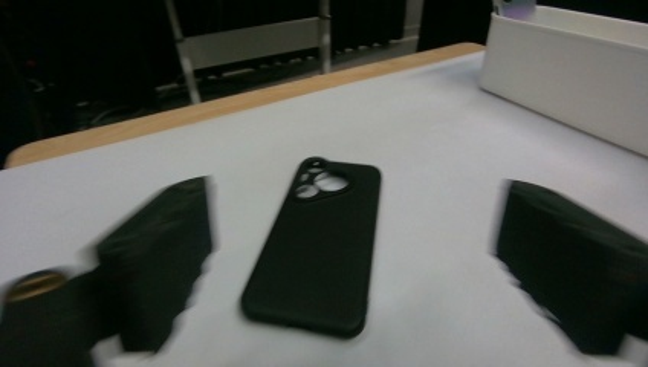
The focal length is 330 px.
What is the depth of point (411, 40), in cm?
270.2
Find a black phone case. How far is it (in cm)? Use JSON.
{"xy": [306, 289], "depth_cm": 20.5}
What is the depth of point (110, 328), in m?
0.064
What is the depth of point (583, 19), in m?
0.400
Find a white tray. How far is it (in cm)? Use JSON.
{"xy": [566, 61], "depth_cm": 35.1}
